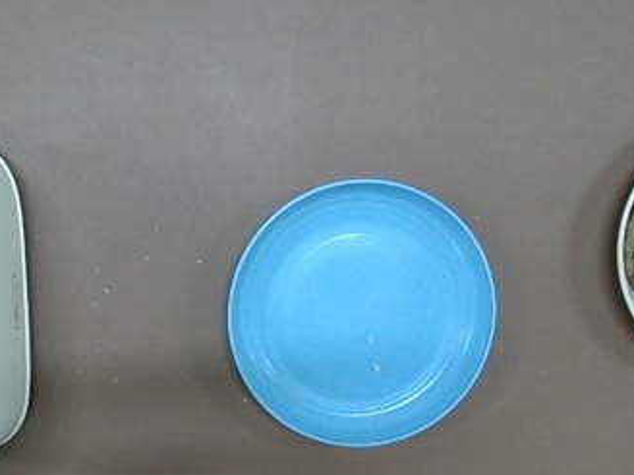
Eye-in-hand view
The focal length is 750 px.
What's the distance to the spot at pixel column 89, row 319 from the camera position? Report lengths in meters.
0.55 meters
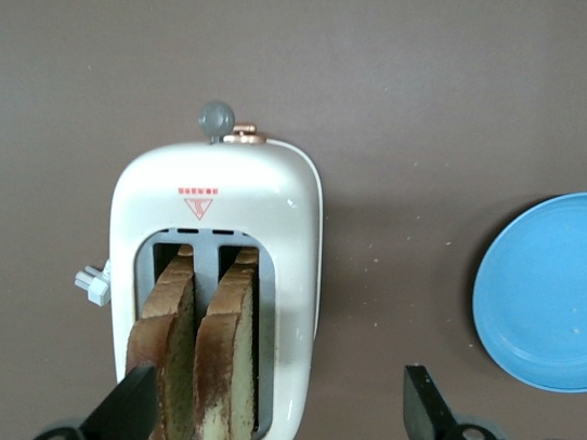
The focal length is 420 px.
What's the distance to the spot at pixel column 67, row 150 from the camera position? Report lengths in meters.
0.42 meters
